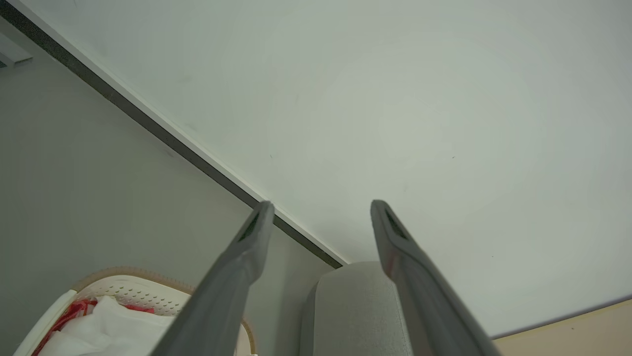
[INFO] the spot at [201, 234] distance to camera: 62.6 centimeters
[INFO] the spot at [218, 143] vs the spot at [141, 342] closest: the spot at [141, 342]
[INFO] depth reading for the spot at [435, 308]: 6.1 centimeters
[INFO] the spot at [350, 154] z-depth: 68.7 centimeters
